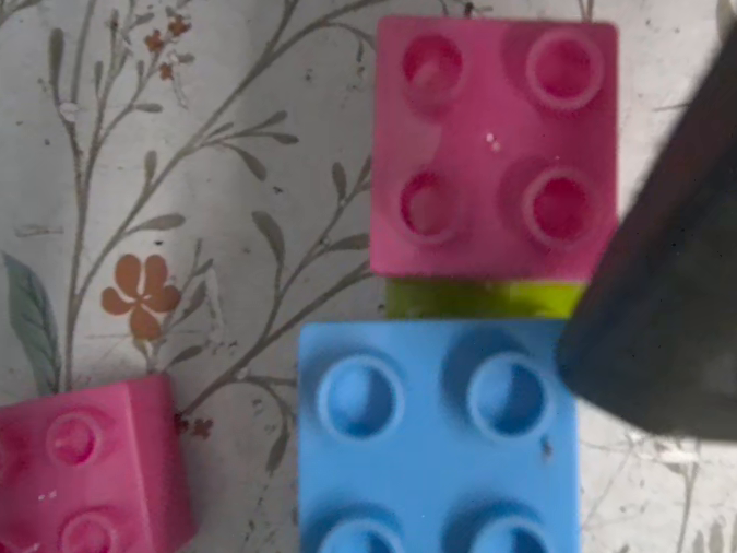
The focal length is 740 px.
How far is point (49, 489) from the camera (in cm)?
12.8
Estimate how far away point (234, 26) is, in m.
0.15
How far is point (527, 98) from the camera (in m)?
0.09
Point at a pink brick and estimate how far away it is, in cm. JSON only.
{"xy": [492, 94], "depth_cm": 9.3}
